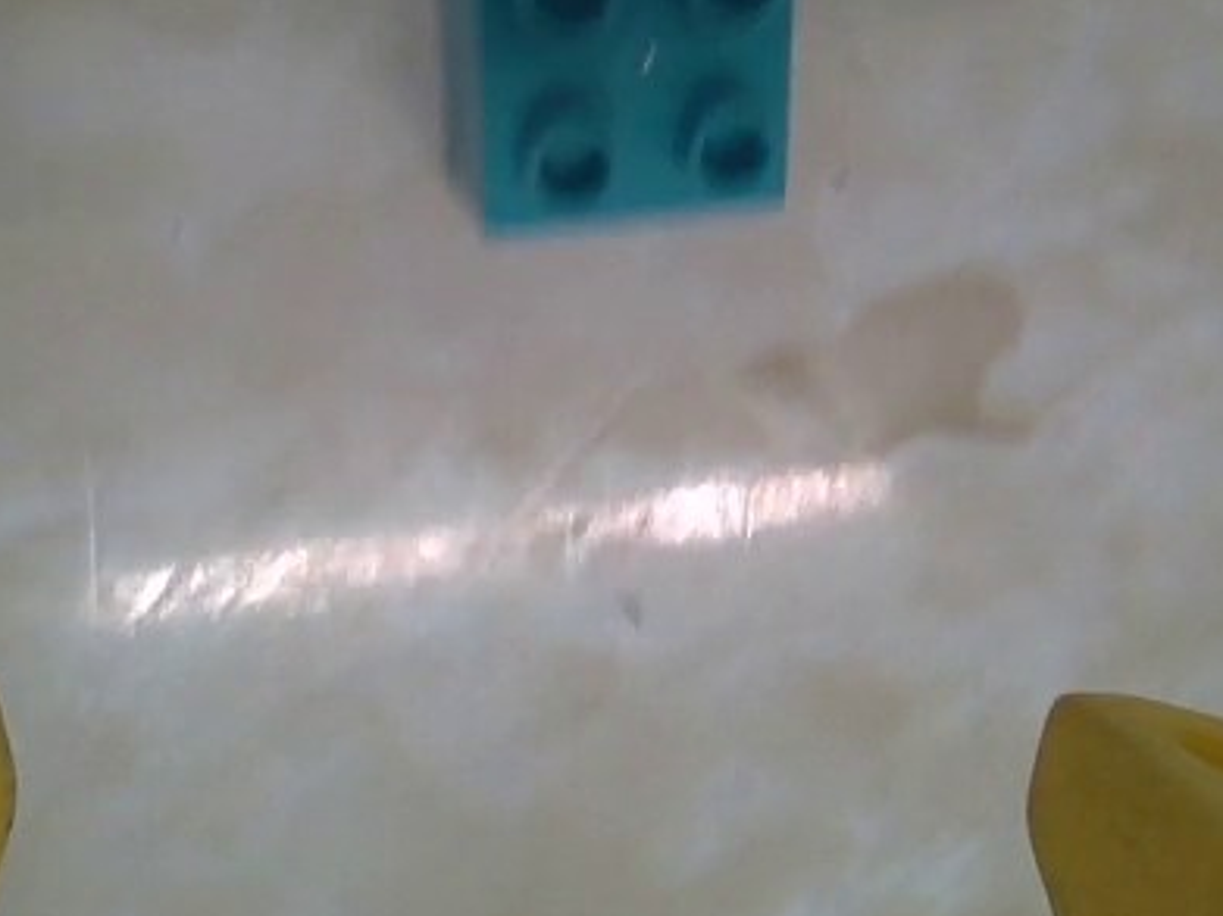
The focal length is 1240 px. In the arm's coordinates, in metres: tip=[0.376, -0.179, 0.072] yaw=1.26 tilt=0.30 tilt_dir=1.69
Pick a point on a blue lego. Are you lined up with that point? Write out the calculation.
Blue lego: at (614, 20)
Where the gripper would land: (393, 433)
Gap right in the image ≈ 0.019 m
Gap up in the image ≈ 0.050 m
Image right, in the arm's axes = (cos(yaw), sin(yaw)) = (cos(1.26), sin(1.26)) = (0.306, 0.952)
Image up, in the arm's axes = (-sin(yaw), cos(yaw)) = (-0.952, 0.306)
Move = gap right · image right + gap up · image up = 0.019 · (0.306, 0.952) + 0.050 · (-0.952, 0.306) = (-0.042, 0.033) m
Goal = tip + move = (0.376, -0.179) + (-0.042, 0.033) = (0.334, -0.146) m
Length of the move = √((-0.042)² + 0.033²) = 0.053 m
Lined up (within 0.02 m)? 0.053 ≥ 0.02, so no
